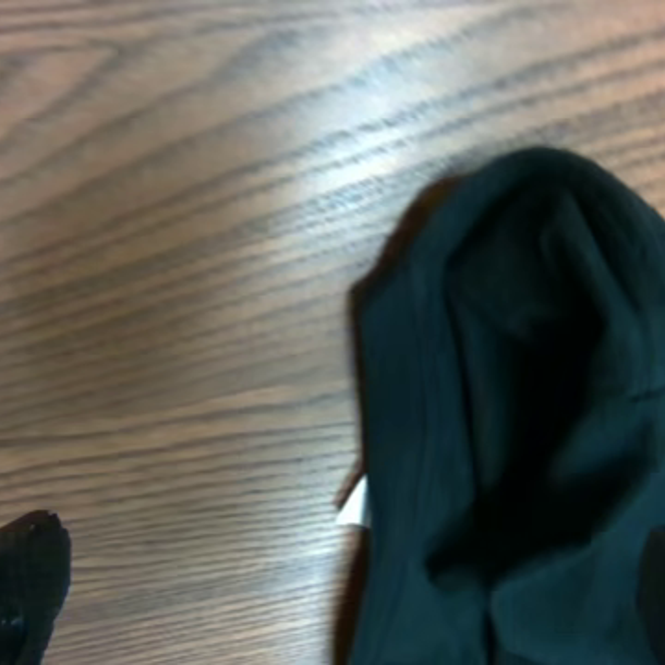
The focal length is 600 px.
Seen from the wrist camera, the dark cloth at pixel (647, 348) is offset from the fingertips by 8.0 centimeters right.
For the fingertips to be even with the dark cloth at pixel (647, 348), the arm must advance 7.5 centimeters.
